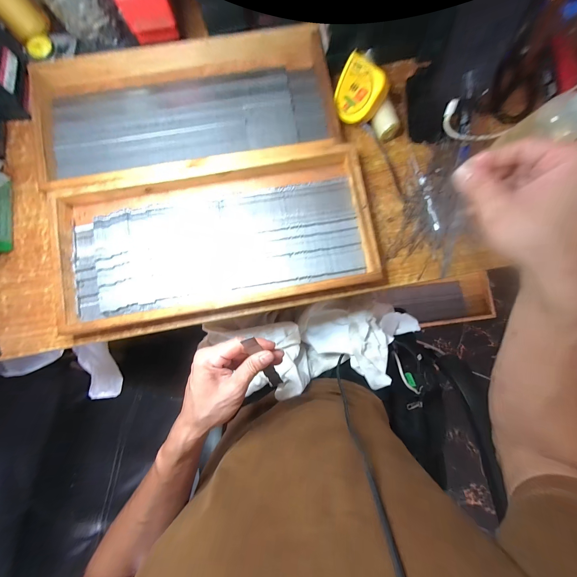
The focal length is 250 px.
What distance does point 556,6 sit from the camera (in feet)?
1.322

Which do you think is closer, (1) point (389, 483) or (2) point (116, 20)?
(1) point (389, 483)

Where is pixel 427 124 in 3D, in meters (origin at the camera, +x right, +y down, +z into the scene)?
(0.208, -0.245, 0.369)

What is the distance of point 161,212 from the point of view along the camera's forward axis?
0.364 m

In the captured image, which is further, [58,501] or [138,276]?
[58,501]

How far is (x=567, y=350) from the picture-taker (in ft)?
0.692

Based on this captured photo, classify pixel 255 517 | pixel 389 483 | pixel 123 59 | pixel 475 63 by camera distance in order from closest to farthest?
pixel 255 517, pixel 389 483, pixel 123 59, pixel 475 63

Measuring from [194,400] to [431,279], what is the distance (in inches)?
13.96

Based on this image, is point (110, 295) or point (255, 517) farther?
point (110, 295)

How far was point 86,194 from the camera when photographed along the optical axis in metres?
0.346

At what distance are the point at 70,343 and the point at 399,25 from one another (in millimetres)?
668

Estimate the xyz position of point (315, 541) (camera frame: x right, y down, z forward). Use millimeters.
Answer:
(21, 197, 192)

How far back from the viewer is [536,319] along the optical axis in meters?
0.223

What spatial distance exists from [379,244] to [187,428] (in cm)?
35.0

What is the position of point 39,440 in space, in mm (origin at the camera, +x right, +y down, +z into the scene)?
(-660, 403, 658)

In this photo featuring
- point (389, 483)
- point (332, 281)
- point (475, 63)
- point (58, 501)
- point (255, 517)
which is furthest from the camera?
point (58, 501)

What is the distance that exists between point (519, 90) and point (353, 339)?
18.73 inches

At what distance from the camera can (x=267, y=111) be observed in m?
0.378

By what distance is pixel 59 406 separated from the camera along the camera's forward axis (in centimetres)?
67.6

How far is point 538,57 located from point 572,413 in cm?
52.7

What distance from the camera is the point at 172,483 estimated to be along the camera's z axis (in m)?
0.289

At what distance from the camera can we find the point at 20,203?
0.368 meters

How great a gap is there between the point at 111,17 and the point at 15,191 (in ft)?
0.937
